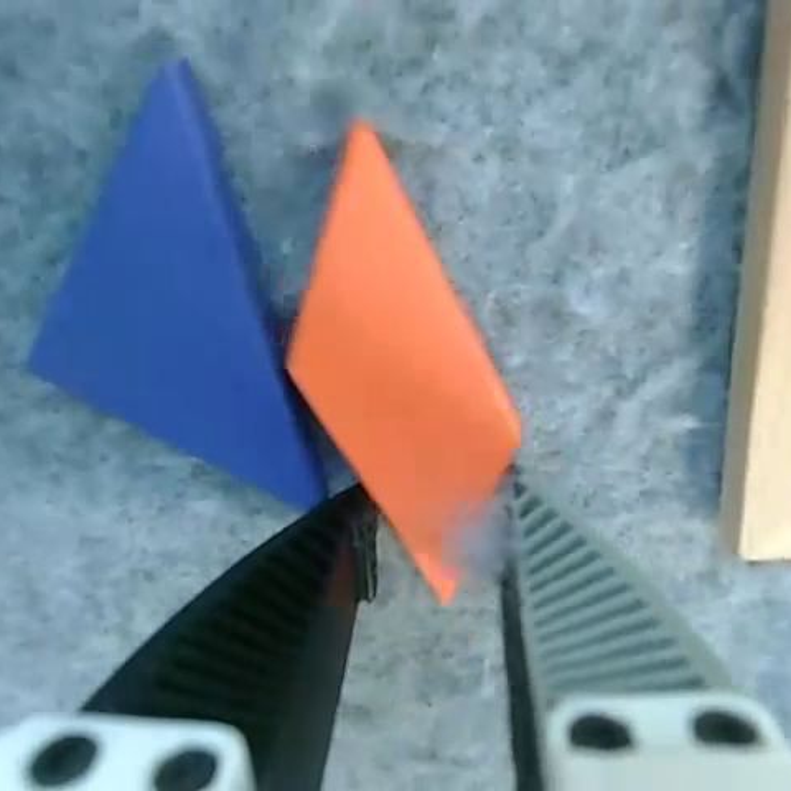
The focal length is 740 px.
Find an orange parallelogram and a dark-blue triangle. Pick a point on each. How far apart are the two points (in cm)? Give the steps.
Orange parallelogram: pixel (391, 346), depth ≈ 10.4 cm
Dark-blue triangle: pixel (168, 315), depth ≈ 10.5 cm
Gap across the image ≈ 3.2 cm
Depth gap = 10.5 − 10.4 = 0.1 cm
Straight-line distance = √(gap across the image² + depth gap²) = √(3.2² + 0.1²) = 3.2 cm
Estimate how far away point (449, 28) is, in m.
0.10
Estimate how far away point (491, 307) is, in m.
0.11
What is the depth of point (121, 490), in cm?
12.4
